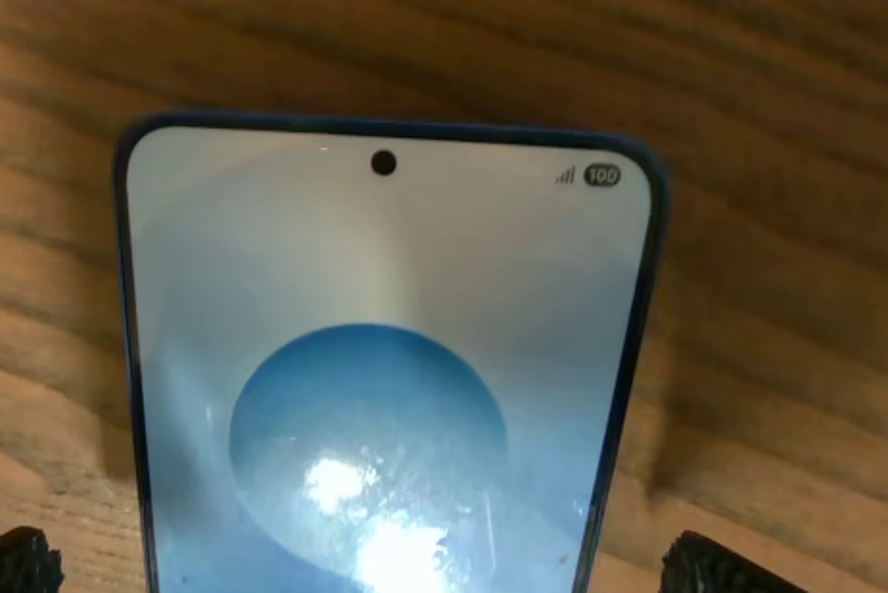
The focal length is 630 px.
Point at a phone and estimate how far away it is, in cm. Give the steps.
Location: (386, 271)
Endpoints: (133, 402), (626, 402)
Size in the image = 626 − 133 = 493 px
Real size ≈ 7.5 cm
Distance from the camera = focal length × real size / size in the image = 630 × 7.5 / 493 = 9.6 cm
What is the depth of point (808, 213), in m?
0.090
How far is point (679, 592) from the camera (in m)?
0.090
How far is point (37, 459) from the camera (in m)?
0.111
